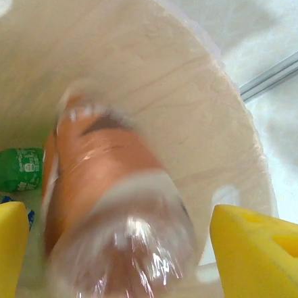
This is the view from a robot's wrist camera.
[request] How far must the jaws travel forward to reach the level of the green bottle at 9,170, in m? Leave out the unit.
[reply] 0.19
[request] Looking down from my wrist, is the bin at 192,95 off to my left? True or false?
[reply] False
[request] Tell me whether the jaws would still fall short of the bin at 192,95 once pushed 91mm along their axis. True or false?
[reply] True
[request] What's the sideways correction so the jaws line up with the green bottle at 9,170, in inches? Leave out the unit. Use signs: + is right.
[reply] -5
